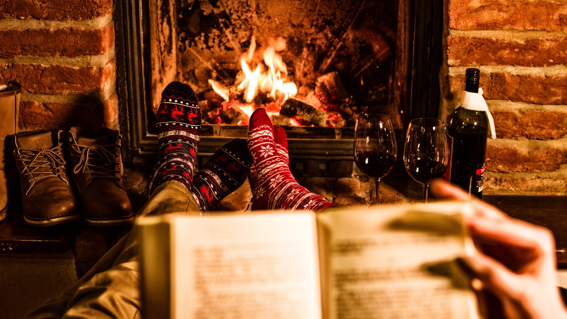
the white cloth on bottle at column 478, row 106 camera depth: 1.49 metres
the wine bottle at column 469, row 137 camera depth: 1.54 metres
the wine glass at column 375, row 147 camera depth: 1.52 metres
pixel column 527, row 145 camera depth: 1.71 metres
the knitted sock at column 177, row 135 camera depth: 1.79 metres
